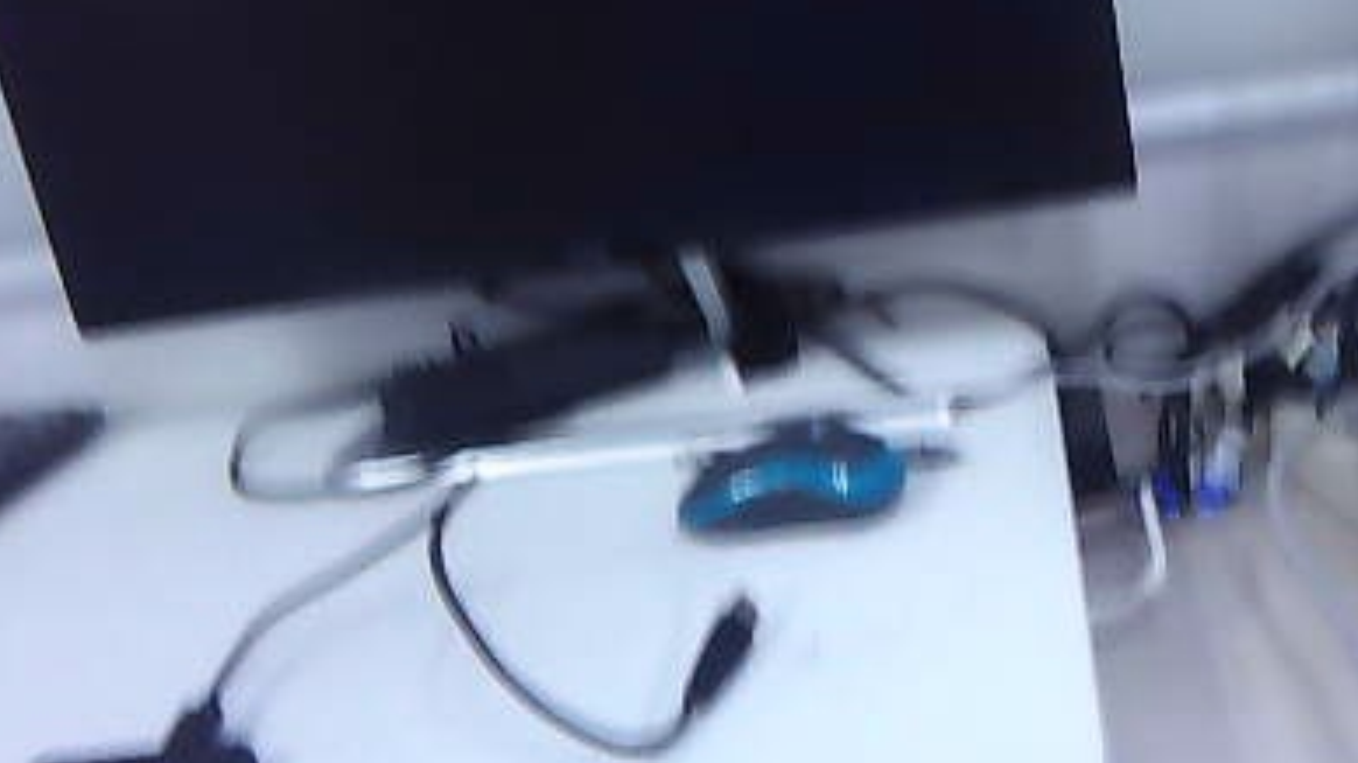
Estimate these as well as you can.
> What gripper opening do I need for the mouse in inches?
1.7 inches
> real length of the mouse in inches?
3.6 inches
